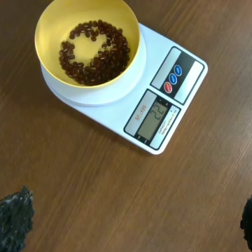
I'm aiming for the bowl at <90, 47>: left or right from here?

The bowl at <90, 47>? left.

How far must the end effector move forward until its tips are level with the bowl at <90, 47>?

That'd be 0.242 m.

